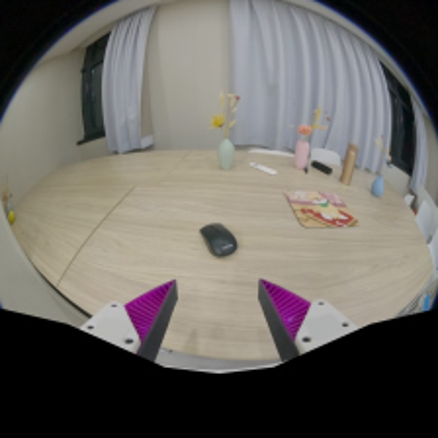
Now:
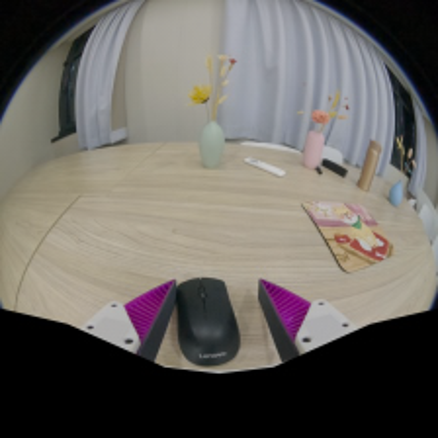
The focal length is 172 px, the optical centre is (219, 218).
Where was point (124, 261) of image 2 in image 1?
[179, 216]
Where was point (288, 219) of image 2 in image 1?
[271, 199]
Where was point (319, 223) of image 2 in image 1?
[292, 202]
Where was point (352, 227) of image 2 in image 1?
[319, 206]
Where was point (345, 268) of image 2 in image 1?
[304, 225]
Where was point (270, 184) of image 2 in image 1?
[264, 180]
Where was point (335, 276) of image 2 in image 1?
[295, 228]
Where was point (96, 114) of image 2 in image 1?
[126, 122]
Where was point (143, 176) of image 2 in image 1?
[181, 175]
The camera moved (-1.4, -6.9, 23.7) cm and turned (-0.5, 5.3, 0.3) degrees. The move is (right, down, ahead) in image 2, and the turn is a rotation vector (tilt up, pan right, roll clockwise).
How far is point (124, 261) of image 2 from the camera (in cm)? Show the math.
In image 1: (179, 216)
Lens distortion: too large to triangulate
Estimated depth ≈ 21.6 cm
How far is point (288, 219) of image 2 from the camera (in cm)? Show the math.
In image 1: (271, 199)
Lens distortion: small
Corrected for the turn = (271, 199) rotated by (0.5, -5.3, -0.3) degrees = (254, 198)
Parallax in x = 254 - 288 = -34 px
Pixels from centre = 254 - 219 = 35 px
Depth = (focal length × move right - pixels from centre × move ahead) / parallax = (172 × (-1.4) - 35 × 23.7) / (-34) = (-240.8 - 829.5) / (-34) = -1070.3 / (-34) = 31.5 cm
